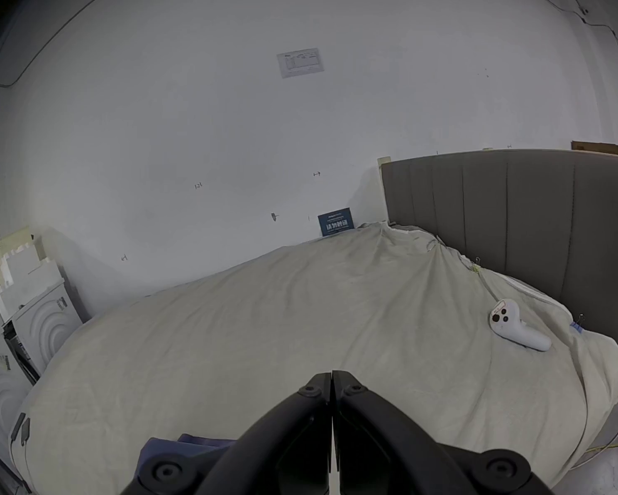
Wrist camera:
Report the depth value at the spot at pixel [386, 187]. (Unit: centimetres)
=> 108.4
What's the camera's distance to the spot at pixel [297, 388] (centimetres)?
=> 35.8
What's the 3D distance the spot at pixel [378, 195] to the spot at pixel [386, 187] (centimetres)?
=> 16.2
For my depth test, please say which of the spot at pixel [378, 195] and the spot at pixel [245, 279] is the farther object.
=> spot at pixel [378, 195]
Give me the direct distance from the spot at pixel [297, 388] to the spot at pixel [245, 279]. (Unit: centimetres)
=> 62.0
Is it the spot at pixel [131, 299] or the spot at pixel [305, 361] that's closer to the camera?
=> spot at pixel [305, 361]
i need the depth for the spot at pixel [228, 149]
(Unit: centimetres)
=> 111.6
